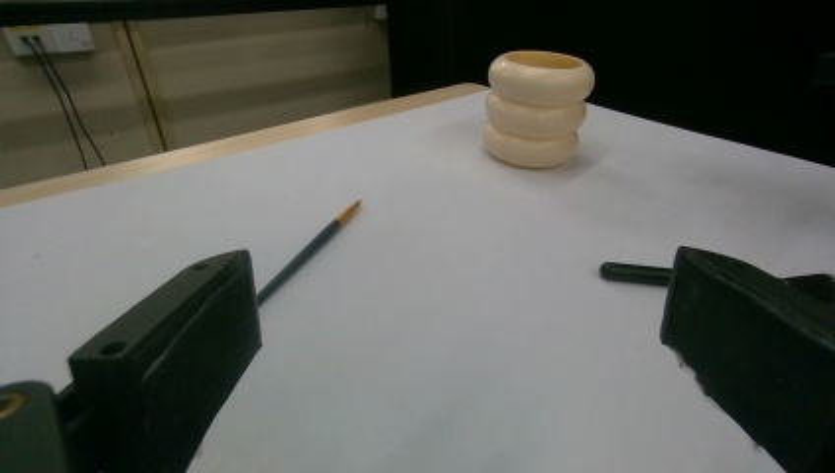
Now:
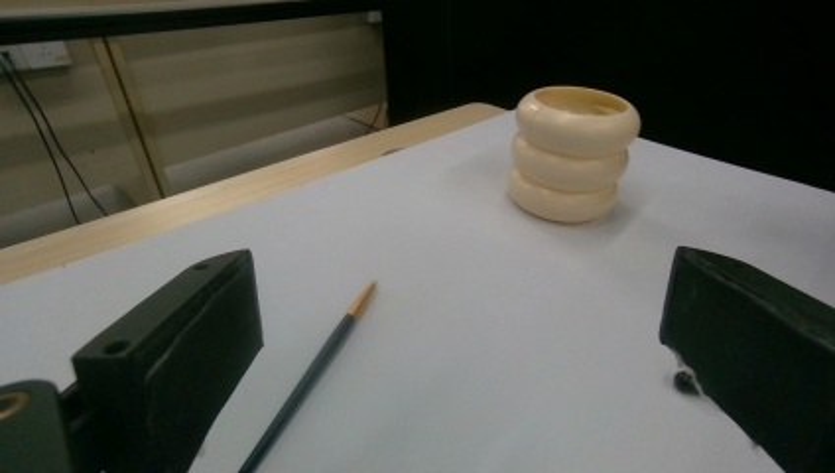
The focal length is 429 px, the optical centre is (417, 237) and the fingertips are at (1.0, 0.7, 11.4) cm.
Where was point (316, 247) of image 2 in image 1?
[310, 179]
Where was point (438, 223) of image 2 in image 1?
[419, 166]
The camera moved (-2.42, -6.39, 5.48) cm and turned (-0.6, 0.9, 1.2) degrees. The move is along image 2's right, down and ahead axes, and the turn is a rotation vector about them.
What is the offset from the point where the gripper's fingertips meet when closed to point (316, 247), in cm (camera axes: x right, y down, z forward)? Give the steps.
Same point in image 1: (310, 179)
Lens distortion: small
With the camera's turn undone = (310, 179) rotated by (0.6, -0.9, -1.2) degrees = (301, 177)
Shift in y = 177 - 247 = -70 px
Pixels from centre = 177 - 237 = -60 px
Depth = (focal length · move down - pixels from centre · move ahead) / shift = (429 · (-6.39) - (-60) · 5.48) / (-70) = (-2741.31 - (-328.8)) / (-70) = -2412.51 / (-70) = 34.5 cm
Right of the camera = (x - centre x) · depth / focal length = (316 - 417) · 34.5 / 429 = -8.1 cm
Down from the camera = (y - centre y) · depth / focal length = (247 - 237) · 34.5 / 429 = 0.8 cm
From the fingertips = (right, down, depth) - fingertips = (-8.1, 0.8, 34.5) - (1.0, 0.7, 11.4) = (-9.1, 0.1, 23.1) cm
Is that point where the fingertips would close? no
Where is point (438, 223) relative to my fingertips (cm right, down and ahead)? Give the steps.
Same point in image 1: (419, 166)
Lens distortion: small
With the camera's turn undone = (419, 166) rotated by (0.6, -0.9, -1.2) degrees = (411, 161)
Shift in y = 161 - 223 = -62 px
Pixels from centre = 161 - 237 = -76 px
Depth = (focal length · move down - pixels from centre · move ahead) / shift = (429 · (-6.39) - (-76) · 5.48) / (-62) = (-2741.31 - (-416.48)) / (-62) = -2324.83 / (-62) = 37.5 cm
Right of the camera = (x - centre x) · depth / focal length = (438 - 417) · 37.5 / 429 = 1.8 cm
Down from the camera = (y - centre y) · depth / focal length = (223 - 237) · 37.5 / 429 = -1.2 cm
From the fingertips = (right, down, depth) - fingertips = (1.8, -1.2, 37.5) - (1.0, 0.7, 11.4) = (0.8, -1.9, 26.1) cm
Is that point where the fingertips would close? no
